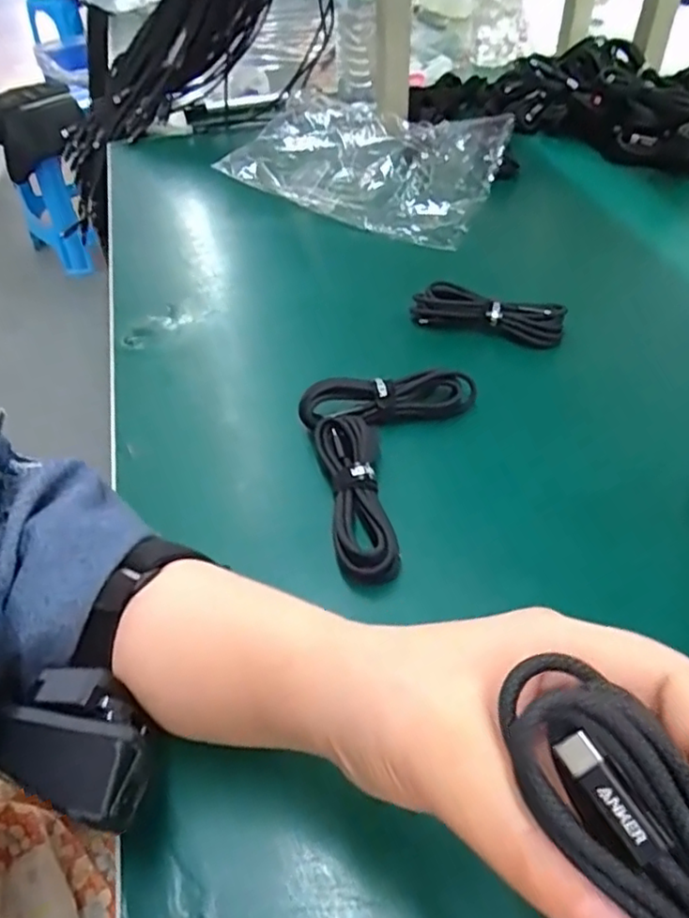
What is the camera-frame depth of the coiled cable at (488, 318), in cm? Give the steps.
Opposite edges: (413, 299), (564, 329)
Physical span across the view ≈ 11.9 cm
Span in pixels = √((564 − 413)² + (329 − 299)²) = 154 px
Focal length ≈ 620 px
Depth = focal length × physical span ÷ span in pixels = 620 × 11.9 ÷ 154 = 47.9 cm
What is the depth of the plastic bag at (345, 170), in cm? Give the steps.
Opposite edges: (216, 162), (489, 192)
Physical span across the view ≈ 28.7 cm
Span in pixels = √((489 − 216)² + (192 − 162)²) = 275 px
Depth = focal length × physical span ÷ span in pixels = 620 × 28.7 ÷ 275 = 64.7 cm
